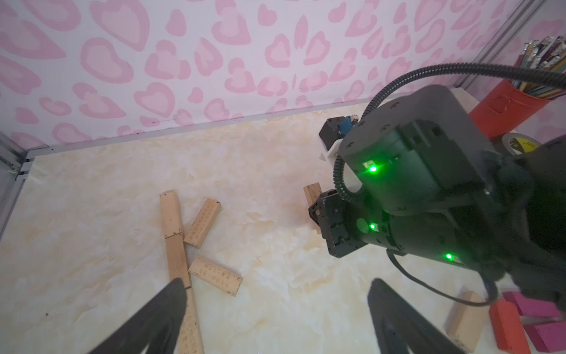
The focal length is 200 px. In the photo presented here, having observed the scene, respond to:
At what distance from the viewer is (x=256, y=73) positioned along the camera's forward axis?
432 millimetres

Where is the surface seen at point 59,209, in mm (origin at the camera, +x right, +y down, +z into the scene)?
(-364, 53, 330)

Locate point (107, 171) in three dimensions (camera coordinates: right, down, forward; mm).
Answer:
(-321, -8, 375)

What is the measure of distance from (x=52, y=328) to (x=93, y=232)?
117mm

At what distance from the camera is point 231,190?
0.372 m

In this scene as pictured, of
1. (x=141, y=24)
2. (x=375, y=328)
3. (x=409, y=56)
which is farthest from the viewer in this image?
(x=409, y=56)

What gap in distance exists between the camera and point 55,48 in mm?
307

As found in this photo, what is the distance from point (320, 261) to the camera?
0.314 m

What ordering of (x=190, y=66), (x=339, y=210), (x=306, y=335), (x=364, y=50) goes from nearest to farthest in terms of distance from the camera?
1. (x=339, y=210)
2. (x=306, y=335)
3. (x=190, y=66)
4. (x=364, y=50)

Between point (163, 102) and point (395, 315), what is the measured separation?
49.0 centimetres

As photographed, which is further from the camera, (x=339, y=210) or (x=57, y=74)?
(x=57, y=74)

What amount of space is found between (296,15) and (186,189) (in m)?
0.366

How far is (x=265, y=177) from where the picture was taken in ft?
1.283

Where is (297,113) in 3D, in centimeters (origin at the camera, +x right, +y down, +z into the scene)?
(5.1, -14.6, 49.9)

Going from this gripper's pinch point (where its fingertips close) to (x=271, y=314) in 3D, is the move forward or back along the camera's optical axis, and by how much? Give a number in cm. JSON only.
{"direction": "forward", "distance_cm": 17.8}

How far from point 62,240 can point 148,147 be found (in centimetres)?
19.4

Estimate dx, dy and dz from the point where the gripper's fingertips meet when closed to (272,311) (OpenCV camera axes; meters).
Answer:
(-0.007, 0.126, 0.180)

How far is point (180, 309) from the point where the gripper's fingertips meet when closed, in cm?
4.5

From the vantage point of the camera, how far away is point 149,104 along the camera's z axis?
16.29 inches

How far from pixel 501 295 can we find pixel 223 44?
0.603 metres

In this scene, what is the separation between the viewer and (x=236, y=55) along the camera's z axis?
392 mm

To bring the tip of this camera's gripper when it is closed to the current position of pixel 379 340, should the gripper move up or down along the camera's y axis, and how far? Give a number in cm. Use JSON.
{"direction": "down", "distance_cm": 1.8}

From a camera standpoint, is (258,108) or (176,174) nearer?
(176,174)

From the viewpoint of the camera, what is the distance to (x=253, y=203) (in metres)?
0.361

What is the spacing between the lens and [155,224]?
0.328 metres

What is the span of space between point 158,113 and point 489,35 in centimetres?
87.3

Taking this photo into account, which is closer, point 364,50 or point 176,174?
point 176,174
